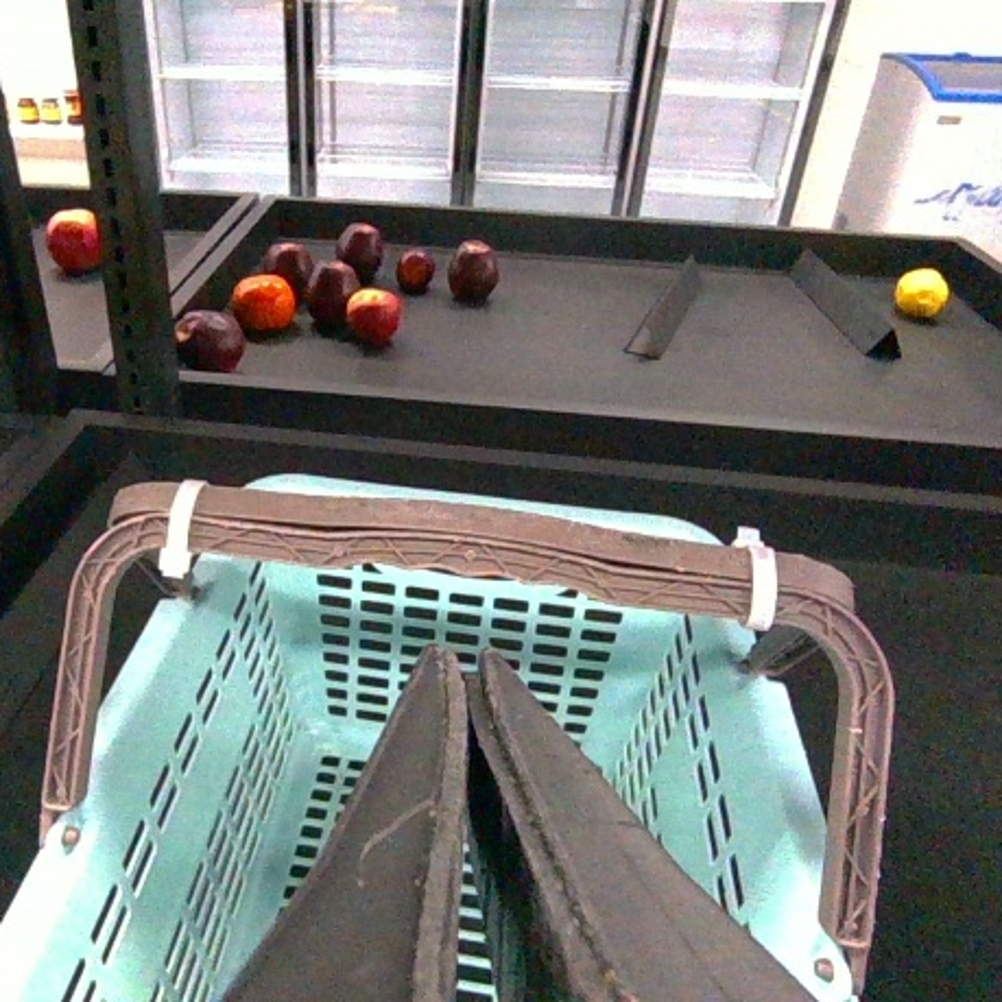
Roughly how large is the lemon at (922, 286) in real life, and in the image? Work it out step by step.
True span: about 8.1 cm
Edges: (922, 267), (922, 321)
Span in pixels = 321 - 267 = 54 px
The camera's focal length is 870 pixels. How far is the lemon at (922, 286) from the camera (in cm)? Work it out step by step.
Distance from the camera = focal length * true span / span in pixels = 870 * 8.1 / 54 = 130.5 cm
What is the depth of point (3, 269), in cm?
82.1
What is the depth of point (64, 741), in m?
0.317
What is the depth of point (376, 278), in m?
1.406
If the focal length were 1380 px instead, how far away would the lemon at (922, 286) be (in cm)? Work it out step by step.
Distance from the camera = focal length * true span / span in pixels = 1380 * 8.1 / 54 = 207.0 cm
